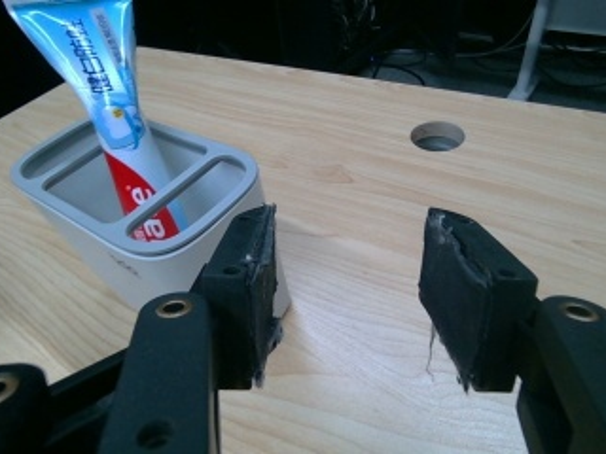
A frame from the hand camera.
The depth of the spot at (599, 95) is 146.0 centimeters.
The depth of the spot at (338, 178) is 36.3 centimeters.
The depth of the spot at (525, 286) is 7.1 centimeters.
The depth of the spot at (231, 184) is 22.4 centimeters.
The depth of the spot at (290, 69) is 52.9 centimeters.
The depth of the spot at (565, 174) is 32.3 centimeters.
